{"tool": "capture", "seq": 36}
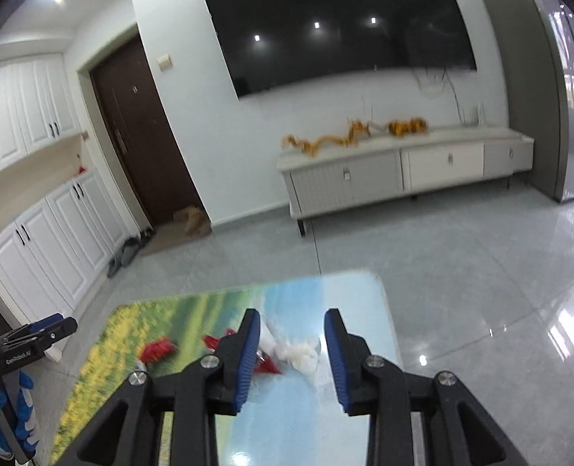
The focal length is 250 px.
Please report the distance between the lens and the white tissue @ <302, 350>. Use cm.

24.5

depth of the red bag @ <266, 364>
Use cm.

24.8

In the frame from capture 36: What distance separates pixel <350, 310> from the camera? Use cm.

29.6

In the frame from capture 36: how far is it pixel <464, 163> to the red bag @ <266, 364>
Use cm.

147.3

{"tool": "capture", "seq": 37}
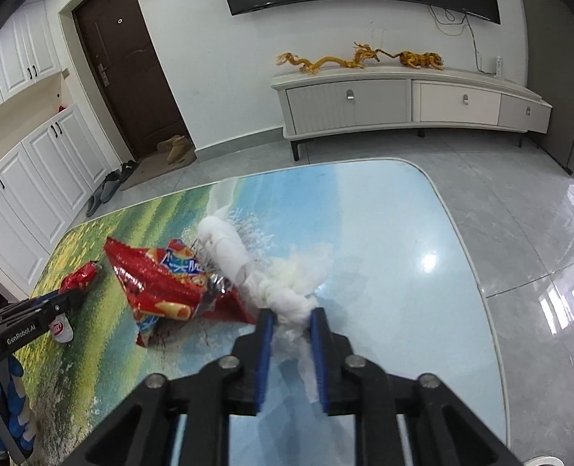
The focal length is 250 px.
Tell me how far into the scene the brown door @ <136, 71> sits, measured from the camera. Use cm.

142.2

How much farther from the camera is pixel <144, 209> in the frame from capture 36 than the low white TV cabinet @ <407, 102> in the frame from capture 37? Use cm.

131.2

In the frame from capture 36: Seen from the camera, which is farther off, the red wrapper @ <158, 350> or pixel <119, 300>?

pixel <119, 300>

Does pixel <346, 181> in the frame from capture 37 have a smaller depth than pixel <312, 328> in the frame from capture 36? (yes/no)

yes

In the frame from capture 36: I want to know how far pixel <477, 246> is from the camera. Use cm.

88.0

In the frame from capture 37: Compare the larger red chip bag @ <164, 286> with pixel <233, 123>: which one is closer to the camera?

larger red chip bag @ <164, 286>

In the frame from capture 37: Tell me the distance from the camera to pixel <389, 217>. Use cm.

16.4

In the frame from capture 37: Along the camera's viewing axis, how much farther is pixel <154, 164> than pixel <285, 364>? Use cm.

164.0

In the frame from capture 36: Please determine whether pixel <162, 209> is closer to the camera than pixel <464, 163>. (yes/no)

no

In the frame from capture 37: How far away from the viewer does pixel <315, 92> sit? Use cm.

92.8

